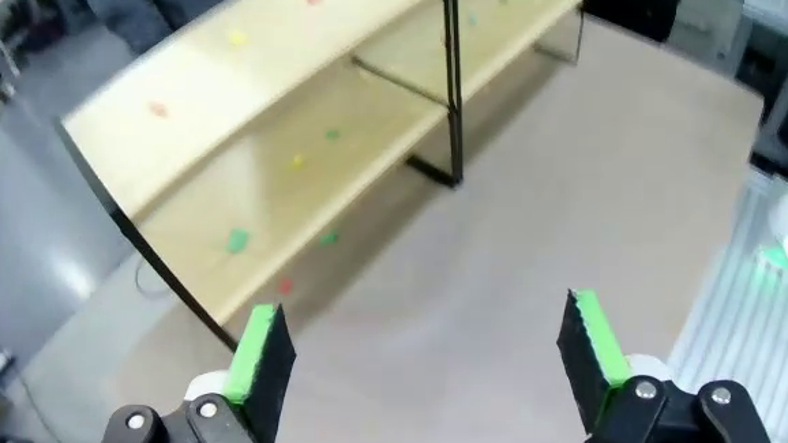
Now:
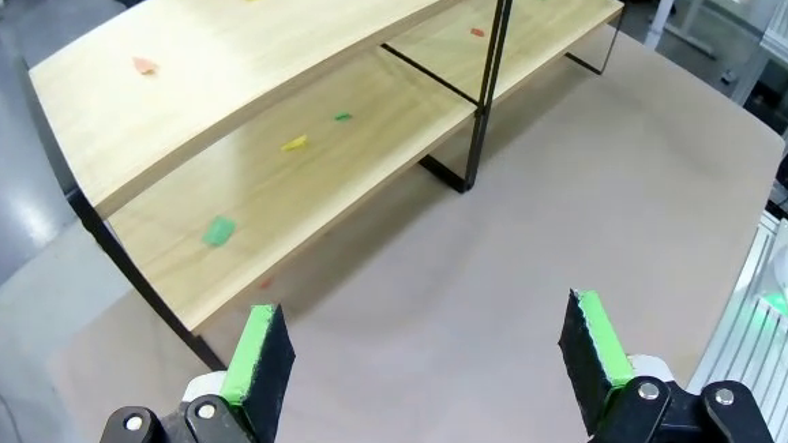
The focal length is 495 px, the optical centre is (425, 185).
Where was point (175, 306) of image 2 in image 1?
[208, 307]
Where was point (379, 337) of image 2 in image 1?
[389, 322]
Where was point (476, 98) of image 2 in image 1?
[446, 101]
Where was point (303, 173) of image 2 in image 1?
[303, 184]
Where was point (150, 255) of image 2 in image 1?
[180, 268]
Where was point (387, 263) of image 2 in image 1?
[391, 258]
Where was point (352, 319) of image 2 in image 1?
[363, 310]
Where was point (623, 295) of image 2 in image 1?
[611, 261]
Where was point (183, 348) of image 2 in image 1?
[220, 348]
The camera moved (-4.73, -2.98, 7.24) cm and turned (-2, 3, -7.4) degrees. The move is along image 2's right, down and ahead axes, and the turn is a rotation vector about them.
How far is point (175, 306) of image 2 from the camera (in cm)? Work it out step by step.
Match in image 1: (208, 307)
Lens distortion: too large to triangulate
Depth ≈ 39.4 cm
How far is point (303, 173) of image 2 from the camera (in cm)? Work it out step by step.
Match in image 1: (303, 184)
Lens distortion: small
Without the rotation = (303, 184) rotated by (2, -3, 7.4) degrees = (277, 149)
Parallax in x = 277 - 303 = -26 px
Pixels from centre = 277 - 425 = -148 px
Depth = (focal length × move right - pixels from centre × move ahead) / parallax = (495 × (-4.73) - (-148) × 7.24) / (-26) = (-2341.35 - (-1071.52)) / (-26) = -1269.83 / (-26) = 48.8 cm
